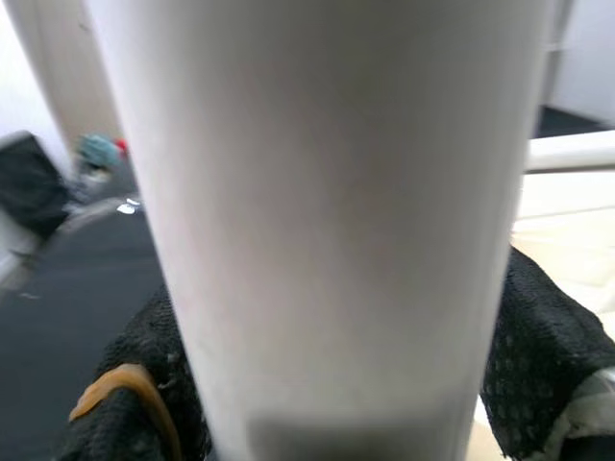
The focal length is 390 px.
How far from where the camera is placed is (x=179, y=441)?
0.199 ft

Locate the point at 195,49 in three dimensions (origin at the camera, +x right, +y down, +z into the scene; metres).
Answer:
(-0.011, -0.017, 0.038)

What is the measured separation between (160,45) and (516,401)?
71mm

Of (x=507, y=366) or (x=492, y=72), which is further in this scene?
(x=507, y=366)

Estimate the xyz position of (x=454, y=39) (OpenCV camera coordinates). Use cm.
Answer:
(1.4, -1.8, 3.7)

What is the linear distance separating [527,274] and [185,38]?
0.06 meters

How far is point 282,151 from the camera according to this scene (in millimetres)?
41

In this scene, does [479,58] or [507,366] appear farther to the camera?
[507,366]

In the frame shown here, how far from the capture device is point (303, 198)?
0.141ft

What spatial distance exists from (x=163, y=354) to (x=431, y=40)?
5.6 cm

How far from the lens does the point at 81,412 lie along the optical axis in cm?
5.4

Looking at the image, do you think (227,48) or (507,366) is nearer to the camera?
(227,48)

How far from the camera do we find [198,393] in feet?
0.20

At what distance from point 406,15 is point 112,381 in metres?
0.06

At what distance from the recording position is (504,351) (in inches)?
2.53

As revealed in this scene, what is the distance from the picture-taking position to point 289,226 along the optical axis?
1.75 inches

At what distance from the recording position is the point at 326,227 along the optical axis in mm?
44

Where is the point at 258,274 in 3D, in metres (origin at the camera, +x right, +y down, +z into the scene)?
(-0.006, 0.006, 0.048)

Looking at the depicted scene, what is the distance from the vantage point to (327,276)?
0.155ft

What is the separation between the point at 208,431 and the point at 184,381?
0.01 metres
